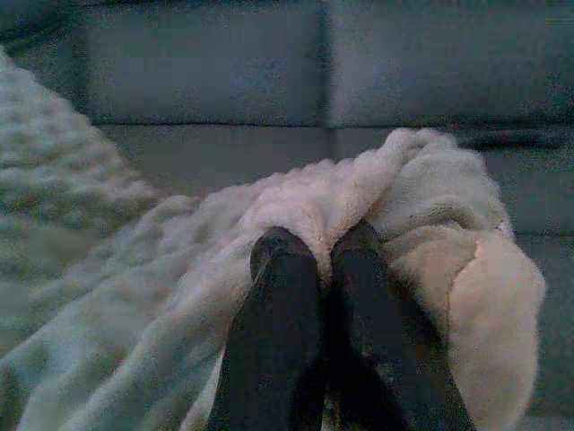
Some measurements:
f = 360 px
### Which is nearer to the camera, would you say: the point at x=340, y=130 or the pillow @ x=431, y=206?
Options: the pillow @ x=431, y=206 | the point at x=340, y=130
the pillow @ x=431, y=206

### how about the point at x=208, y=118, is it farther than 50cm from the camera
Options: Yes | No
Yes

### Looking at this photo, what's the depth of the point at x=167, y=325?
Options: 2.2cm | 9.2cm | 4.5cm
9.2cm

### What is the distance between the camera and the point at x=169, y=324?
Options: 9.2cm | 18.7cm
9.2cm

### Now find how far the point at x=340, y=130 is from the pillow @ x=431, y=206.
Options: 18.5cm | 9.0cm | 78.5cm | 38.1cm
78.5cm

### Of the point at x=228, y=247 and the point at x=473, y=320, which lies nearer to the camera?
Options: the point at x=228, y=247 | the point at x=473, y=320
the point at x=473, y=320

